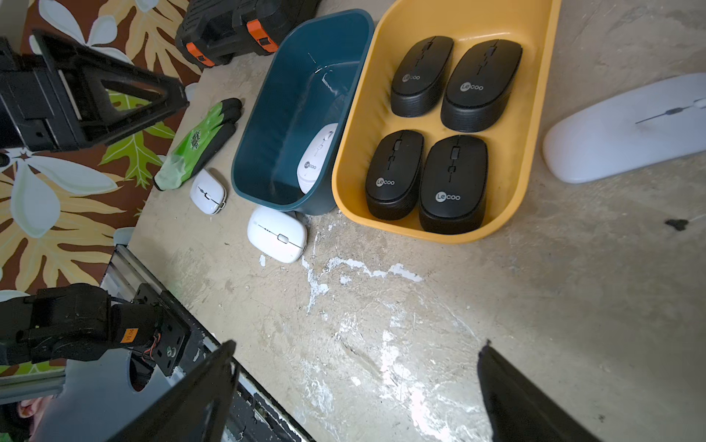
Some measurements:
Along the approach direction, how far is the glossy white mouse at (310, 168) past the fingertips, in mm?
I'd say 244 mm.
Tell me the distance from the viewpoint to the yellow tray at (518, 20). [mm]
Approximately 244 mm.
Would you need to slide right to line up with the glossy white mouse at (310, 168)?
nope
how much to move the arm left or right and up or down so it lines up with the matte white mouse at (643, 127)
[mm]
210 mm right and 64 mm up in the gripper frame.
Along the hand's own axes, what displacement gets it to the blue storage box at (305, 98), in mm?
77 mm left, 72 mm up and 373 mm forward in the gripper frame.
If I wanted my jaws lined up with the yellow tray, how far would I slide sideways, in mm?
Estimate: 163 mm right.
